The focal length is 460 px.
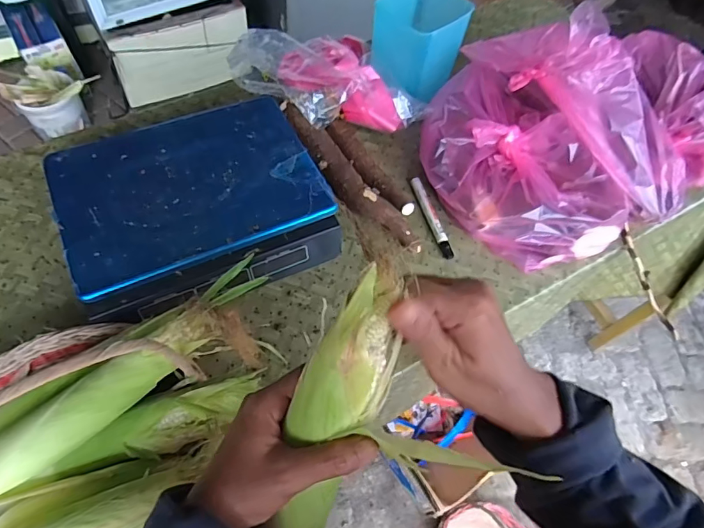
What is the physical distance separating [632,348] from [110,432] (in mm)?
1571

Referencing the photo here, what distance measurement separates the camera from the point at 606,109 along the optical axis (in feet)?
1.98

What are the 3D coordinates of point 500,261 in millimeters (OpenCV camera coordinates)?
(217, -4, 689)

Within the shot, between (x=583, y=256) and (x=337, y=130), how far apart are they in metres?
0.42

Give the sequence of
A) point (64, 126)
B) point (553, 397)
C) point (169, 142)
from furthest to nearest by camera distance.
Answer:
point (64, 126) > point (169, 142) > point (553, 397)

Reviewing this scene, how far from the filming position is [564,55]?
59.7 centimetres

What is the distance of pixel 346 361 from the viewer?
0.830 ft

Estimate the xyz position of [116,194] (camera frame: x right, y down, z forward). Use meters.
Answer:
(-0.292, -0.087, 0.554)

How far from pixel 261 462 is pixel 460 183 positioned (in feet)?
1.67

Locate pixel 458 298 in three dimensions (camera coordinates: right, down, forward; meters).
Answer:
(0.060, 0.020, 0.265)

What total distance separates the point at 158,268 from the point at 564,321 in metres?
1.38

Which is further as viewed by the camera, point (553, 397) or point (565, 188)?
point (565, 188)

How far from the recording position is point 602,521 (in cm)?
28.2

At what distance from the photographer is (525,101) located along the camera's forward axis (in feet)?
2.40

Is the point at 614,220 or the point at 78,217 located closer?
the point at 78,217

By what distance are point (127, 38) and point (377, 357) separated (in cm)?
179.3

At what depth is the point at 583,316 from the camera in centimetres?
153.0

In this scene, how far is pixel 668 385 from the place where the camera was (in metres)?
1.46

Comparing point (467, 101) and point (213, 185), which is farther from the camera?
point (467, 101)

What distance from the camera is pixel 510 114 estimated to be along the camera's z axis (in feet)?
2.39

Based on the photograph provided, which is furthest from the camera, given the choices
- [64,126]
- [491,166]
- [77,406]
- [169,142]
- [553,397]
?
[64,126]

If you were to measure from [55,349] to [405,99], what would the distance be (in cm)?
59.9

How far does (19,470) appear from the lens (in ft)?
1.29
